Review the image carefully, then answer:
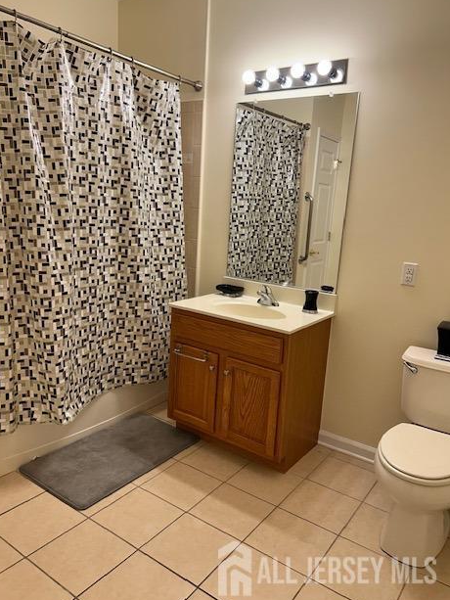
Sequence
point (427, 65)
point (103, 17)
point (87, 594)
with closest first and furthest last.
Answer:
point (87, 594)
point (427, 65)
point (103, 17)

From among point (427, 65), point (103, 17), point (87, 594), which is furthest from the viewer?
point (103, 17)

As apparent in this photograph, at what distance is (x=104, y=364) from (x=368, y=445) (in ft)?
5.13

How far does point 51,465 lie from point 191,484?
72 cm

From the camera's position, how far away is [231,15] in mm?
2567

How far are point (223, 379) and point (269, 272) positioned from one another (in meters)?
0.73

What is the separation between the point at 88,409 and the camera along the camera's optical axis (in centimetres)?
254

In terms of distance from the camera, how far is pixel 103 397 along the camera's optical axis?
2.62m

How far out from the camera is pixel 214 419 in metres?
2.40

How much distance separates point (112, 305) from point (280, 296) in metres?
0.98

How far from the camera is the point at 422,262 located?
2.15m

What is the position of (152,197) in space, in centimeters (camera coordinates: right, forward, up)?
(-44, 264, 61)

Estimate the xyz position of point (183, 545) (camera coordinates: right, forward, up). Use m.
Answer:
(-0.17, 1.79, -0.99)

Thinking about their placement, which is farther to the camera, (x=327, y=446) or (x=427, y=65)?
(x=327, y=446)

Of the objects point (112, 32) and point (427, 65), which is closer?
point (427, 65)

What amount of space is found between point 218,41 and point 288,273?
1.45 meters

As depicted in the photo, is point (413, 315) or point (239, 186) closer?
point (413, 315)

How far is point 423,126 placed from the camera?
2.07 meters

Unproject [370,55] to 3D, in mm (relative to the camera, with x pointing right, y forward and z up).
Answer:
(712, 2163, 1199)

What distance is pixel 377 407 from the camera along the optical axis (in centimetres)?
239

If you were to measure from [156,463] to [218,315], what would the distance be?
0.85m

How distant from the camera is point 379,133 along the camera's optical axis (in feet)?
7.20

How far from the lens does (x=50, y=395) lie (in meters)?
2.17
